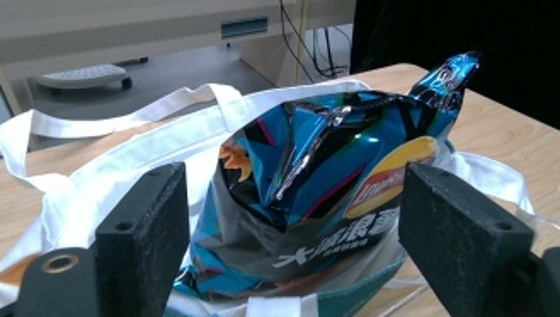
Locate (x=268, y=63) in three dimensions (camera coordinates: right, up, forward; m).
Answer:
(-0.063, 0.472, 1.862)

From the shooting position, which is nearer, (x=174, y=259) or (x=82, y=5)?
(x=174, y=259)

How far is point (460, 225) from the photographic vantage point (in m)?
0.08

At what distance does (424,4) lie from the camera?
1378 millimetres

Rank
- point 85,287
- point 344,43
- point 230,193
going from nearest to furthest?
point 85,287 < point 230,193 < point 344,43

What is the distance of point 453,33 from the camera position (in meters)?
1.36

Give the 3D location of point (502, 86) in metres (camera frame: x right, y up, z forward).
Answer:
(0.728, 0.236, 1.255)

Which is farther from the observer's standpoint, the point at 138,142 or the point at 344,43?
the point at 344,43

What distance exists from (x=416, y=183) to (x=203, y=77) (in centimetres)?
189.7

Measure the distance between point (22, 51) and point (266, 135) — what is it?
50.89 inches

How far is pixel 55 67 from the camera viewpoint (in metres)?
1.20

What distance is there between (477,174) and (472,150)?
0.24 metres

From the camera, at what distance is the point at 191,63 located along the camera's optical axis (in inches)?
79.34

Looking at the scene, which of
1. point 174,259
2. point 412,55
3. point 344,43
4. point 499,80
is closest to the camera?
point 174,259

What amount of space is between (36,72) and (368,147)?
4.425 feet

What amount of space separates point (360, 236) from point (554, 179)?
0.33m

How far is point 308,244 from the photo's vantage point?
188 millimetres

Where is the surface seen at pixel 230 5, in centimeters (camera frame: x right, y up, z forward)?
(-18.7, 57.1, 138.8)

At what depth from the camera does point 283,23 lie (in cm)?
153.9

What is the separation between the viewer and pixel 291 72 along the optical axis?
1710 mm

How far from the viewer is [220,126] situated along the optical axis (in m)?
0.36

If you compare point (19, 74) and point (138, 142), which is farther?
point (19, 74)
